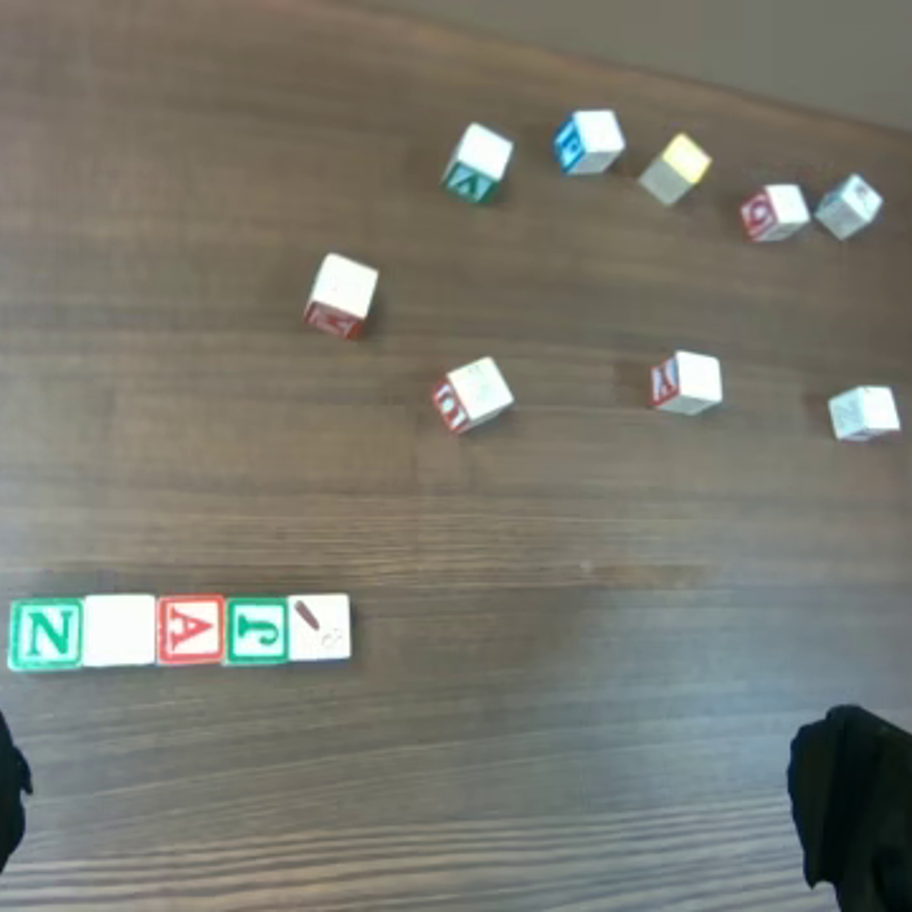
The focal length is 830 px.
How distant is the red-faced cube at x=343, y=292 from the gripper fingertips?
37.0 centimeters.
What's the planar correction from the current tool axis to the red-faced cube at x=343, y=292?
4.1 centimeters left; 4.2 centimeters down.
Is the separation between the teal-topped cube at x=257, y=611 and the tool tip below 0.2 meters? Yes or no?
No.
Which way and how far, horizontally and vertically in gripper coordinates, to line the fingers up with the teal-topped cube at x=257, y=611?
7.6 centimeters left; 16.1 centimeters down.
